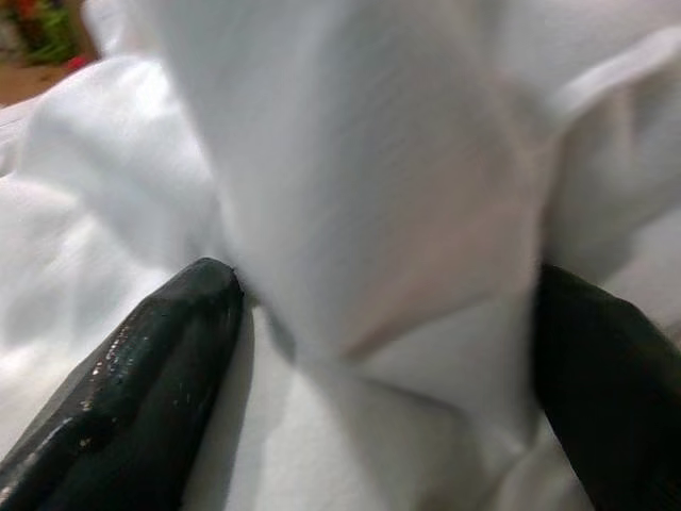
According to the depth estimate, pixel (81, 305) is 98 millimetres from the camera.
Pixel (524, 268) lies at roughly 77 millimetres from the camera.
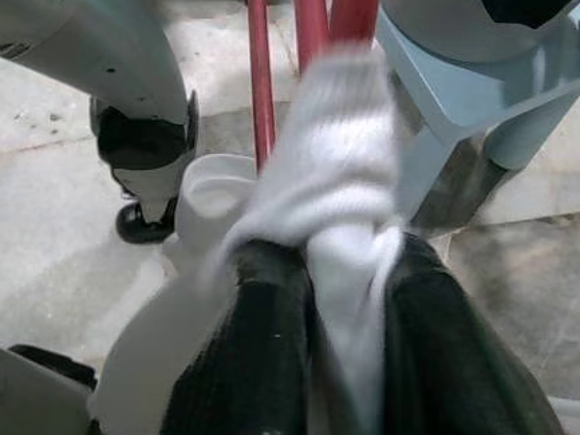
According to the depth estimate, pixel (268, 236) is 82 millimetres from the camera.
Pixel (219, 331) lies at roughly 68 millimetres from the camera.
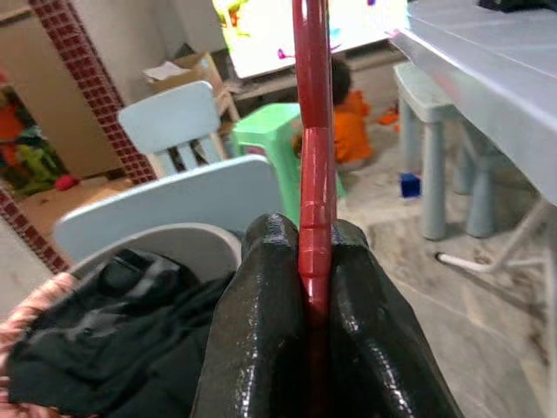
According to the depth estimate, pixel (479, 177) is 1060 millimetres from the camera.
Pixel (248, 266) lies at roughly 71 millimetres from the camera.
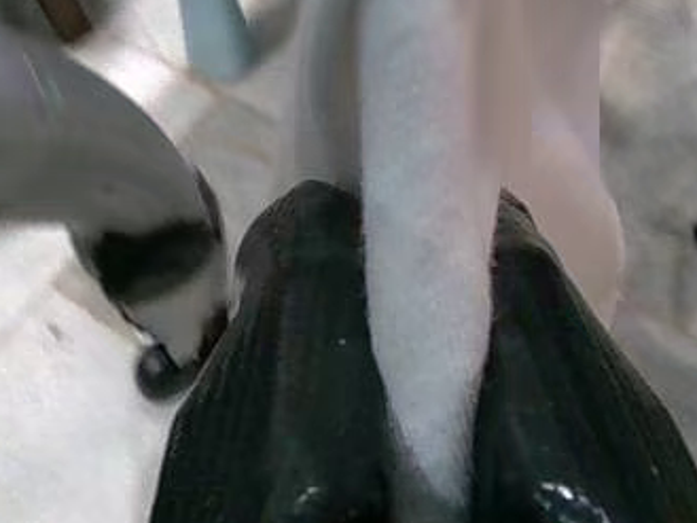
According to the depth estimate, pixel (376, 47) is 64 millimetres from the camera.
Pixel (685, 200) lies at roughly 942 millimetres from the camera.
